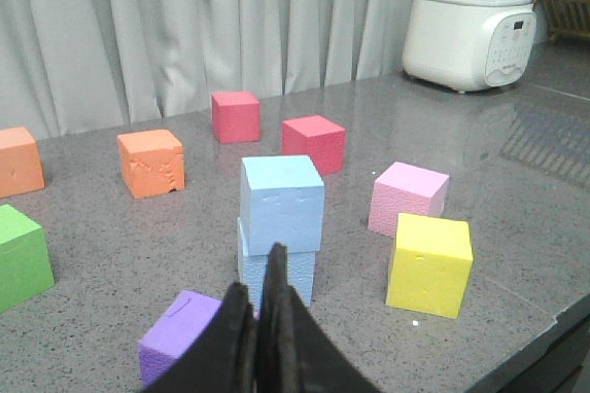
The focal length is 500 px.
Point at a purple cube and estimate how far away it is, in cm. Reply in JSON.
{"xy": [166, 342], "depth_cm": 32.0}
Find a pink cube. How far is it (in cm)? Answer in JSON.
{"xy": [408, 187], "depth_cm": 51.5}
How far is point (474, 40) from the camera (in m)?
0.936
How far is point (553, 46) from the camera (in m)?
1.427
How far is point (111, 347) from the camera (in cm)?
39.5
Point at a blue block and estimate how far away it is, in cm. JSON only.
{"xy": [282, 187], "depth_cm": 37.9}
